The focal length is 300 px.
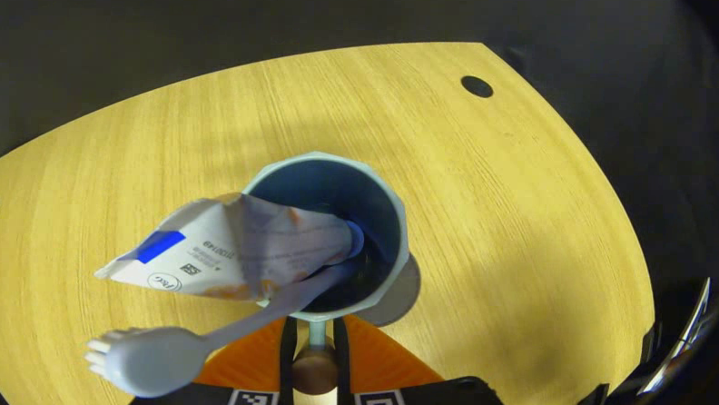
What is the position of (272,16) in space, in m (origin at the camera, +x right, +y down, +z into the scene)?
(-0.100, -0.267, 0.285)

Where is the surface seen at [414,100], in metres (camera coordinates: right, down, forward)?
(0.075, -0.149, 0.354)

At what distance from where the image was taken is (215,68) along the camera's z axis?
339 millimetres

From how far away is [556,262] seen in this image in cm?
26.0

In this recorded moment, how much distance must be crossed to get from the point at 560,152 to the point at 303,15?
0.416m

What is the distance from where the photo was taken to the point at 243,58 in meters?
0.341

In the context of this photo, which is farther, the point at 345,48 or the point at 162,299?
the point at 345,48

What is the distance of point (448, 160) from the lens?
0.310 meters

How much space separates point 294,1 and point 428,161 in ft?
0.902

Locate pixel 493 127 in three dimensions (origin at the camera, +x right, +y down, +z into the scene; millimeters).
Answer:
(183, -109, 350)

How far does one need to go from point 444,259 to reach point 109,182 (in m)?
0.374

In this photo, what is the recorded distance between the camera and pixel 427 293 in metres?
0.235

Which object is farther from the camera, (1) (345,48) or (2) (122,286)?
(1) (345,48)

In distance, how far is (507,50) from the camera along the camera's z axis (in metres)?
0.475

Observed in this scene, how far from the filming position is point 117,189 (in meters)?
0.242

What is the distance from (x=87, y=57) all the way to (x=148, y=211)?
10.37 inches

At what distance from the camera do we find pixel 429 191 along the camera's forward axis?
0.286 metres

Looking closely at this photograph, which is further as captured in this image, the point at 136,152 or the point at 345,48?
the point at 345,48

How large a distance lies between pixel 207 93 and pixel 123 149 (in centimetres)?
14.0

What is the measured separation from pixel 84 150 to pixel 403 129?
43.0cm

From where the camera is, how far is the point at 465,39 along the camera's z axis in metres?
0.442
